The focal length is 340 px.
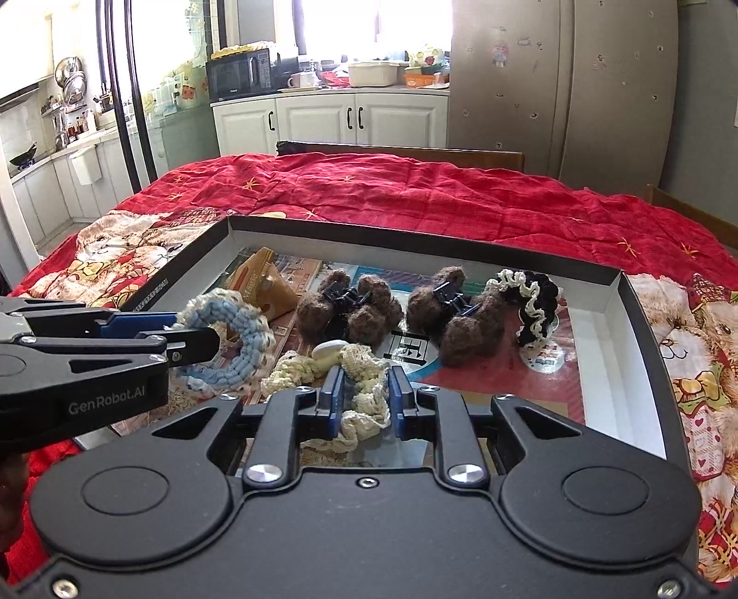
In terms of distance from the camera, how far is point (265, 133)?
5.670ft

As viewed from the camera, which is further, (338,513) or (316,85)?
(316,85)

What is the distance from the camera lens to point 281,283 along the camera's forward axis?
0.688 ft

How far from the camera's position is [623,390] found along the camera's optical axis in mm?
159

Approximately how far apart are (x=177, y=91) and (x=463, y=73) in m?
1.663

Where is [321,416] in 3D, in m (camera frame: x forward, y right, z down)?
(0.090, -0.012, 0.035)

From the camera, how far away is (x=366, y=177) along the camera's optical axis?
423 millimetres

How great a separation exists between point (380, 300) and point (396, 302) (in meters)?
0.013

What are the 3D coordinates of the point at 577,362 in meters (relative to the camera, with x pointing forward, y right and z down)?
(0.178, 0.128, 0.045)

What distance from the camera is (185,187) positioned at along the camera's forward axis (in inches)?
18.48

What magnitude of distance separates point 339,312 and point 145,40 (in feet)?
6.847

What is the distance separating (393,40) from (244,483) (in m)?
2.178

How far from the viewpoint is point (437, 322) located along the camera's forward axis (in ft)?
0.625

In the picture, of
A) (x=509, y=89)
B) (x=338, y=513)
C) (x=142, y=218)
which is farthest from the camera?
(x=509, y=89)

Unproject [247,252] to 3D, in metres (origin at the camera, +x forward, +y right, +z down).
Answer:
(0.280, -0.101, -0.032)

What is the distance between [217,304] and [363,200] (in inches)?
9.51

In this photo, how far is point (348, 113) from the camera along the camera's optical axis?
61.30 inches

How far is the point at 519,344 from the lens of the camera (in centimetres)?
18.1

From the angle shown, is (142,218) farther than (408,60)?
No

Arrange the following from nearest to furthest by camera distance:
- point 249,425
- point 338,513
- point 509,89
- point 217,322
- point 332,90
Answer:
point 338,513 < point 249,425 < point 217,322 < point 509,89 < point 332,90

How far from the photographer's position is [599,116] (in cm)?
92.1

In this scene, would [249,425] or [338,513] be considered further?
[249,425]

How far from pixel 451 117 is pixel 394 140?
49.4 cm
